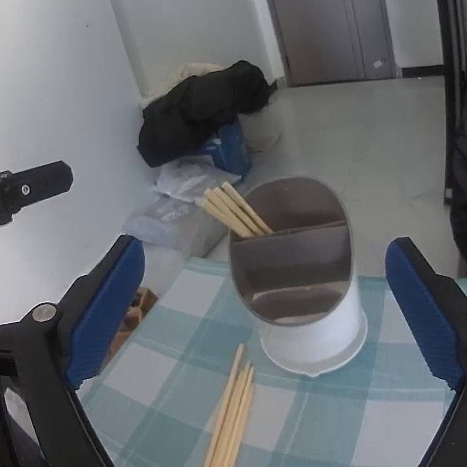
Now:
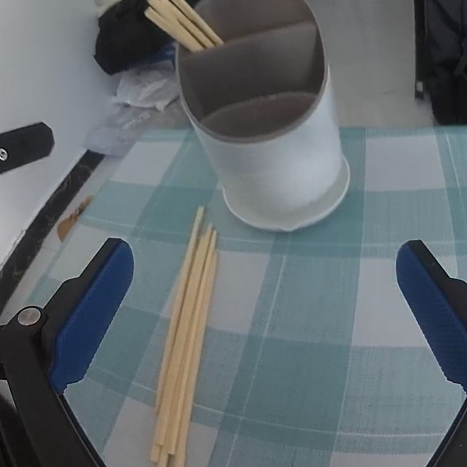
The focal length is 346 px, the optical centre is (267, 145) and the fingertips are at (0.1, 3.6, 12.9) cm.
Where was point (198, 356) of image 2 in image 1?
[233, 462]
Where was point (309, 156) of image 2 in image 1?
[334, 323]
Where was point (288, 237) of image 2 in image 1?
[312, 380]
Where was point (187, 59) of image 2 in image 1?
[237, 244]
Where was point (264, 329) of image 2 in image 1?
[286, 448]
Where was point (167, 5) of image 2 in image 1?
[219, 194]
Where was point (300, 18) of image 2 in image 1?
[334, 213]
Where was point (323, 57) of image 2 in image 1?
[350, 251]
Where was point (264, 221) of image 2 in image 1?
[293, 367]
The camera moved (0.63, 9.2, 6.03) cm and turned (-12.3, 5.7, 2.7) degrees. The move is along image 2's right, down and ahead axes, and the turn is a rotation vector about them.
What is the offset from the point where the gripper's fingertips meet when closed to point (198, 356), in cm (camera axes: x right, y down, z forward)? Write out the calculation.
In image 1: (233, 462)
Lens distortion: too large to triangulate
Depth ≈ 20.9 cm
Right of the camera ≈ -4.9 cm
Down from the camera ≈ 15.0 cm
From the fingertips = (right, down, depth) - fingertips = (-4.9, 15.0, 20.9) - (0.1, 3.6, 12.9) = (-5.0, 11.4, 8.0) cm
Between the fingers? no
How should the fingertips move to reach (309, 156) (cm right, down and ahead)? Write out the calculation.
In image 1: (334, 323)
Lens distortion: too large to triangulate
Depth ≈ 24.1 cm
Right of the camera = (x - centre x) × depth / focal length = (309 - 267) × 24.1 / 346 = 2.9 cm
Down from the camera = (y - centre y) × depth / focal length = (156 - 145) × 24.1 / 346 = 0.8 cm
From the fingertips = (right, down, depth) - fingertips = (2.9, 0.8, 24.1) - (0.1, 3.6, 12.9) = (2.8, -2.8, 11.2) cm
Between the fingers? no
